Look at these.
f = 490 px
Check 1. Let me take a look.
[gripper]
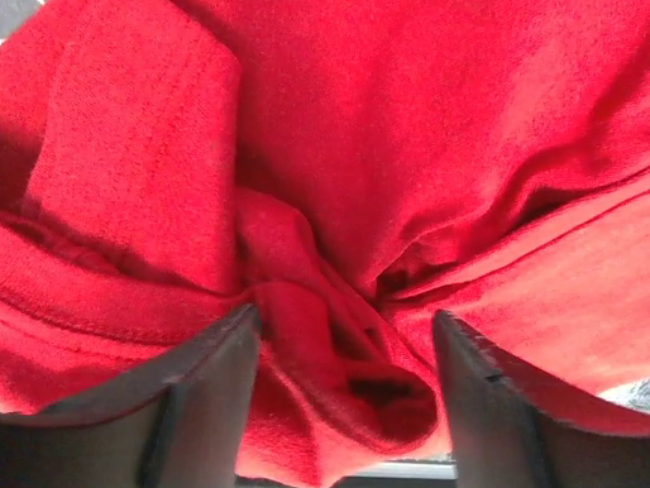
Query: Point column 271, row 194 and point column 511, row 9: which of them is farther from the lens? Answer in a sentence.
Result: It's point column 271, row 194.
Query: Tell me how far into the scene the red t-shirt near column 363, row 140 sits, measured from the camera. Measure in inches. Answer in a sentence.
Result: That's 5.5 inches.
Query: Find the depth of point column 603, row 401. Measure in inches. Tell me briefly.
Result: Roughly 3.1 inches from the viewpoint.
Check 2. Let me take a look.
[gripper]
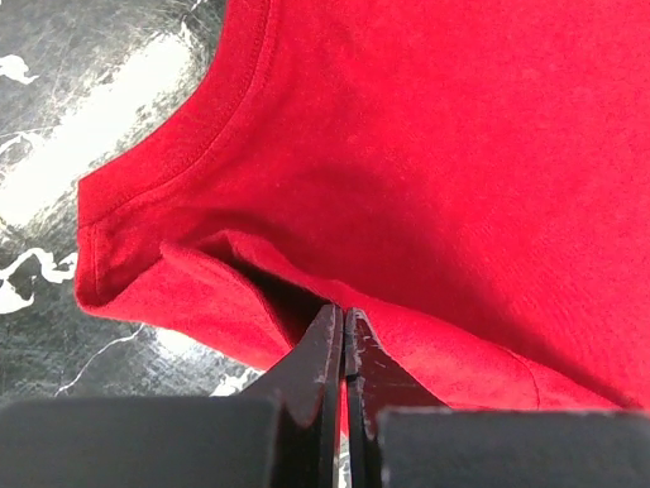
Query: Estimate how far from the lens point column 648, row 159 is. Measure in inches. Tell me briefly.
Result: Looks like 10.5 inches.
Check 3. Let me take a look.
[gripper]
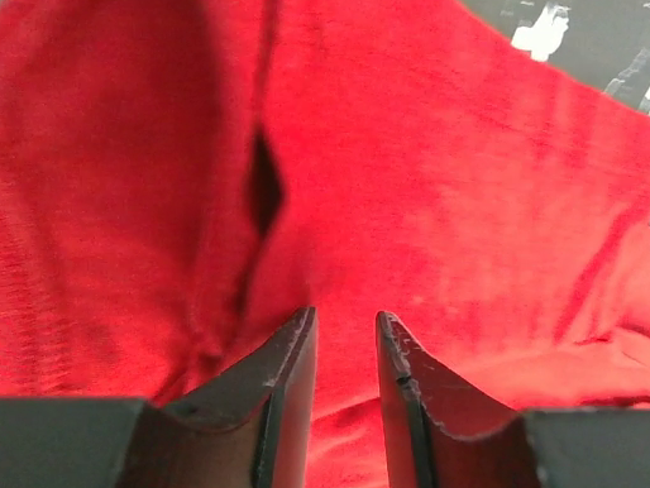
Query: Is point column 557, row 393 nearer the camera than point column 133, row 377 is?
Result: No
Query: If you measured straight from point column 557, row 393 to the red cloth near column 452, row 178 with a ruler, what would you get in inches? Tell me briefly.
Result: Around 6.7 inches, point to point.
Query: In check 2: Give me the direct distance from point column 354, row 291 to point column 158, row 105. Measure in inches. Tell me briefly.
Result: Around 5.0 inches.
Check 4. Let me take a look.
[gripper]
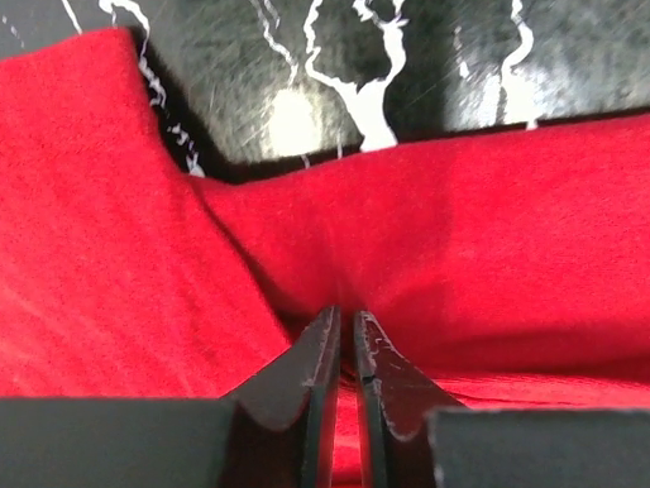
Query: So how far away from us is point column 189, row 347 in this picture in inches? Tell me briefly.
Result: 5.8 inches or so.
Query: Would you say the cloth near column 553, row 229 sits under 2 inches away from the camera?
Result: No
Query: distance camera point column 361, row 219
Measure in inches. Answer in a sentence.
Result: The camera is 5.1 inches from point column 361, row 219.
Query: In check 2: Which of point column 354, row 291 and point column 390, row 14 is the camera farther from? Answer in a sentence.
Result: Point column 354, row 291, it's more distant.
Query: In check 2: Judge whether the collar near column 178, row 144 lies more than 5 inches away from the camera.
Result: Yes
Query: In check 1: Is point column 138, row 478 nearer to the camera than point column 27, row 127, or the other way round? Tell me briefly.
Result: Point column 138, row 478, I think.
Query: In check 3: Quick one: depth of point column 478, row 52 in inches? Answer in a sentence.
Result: I'd estimate 5.8 inches.
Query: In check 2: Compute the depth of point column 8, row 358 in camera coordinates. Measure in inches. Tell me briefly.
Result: Close to 10.1 inches.
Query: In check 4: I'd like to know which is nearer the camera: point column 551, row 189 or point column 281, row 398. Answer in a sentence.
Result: Point column 281, row 398 is the nearer one.
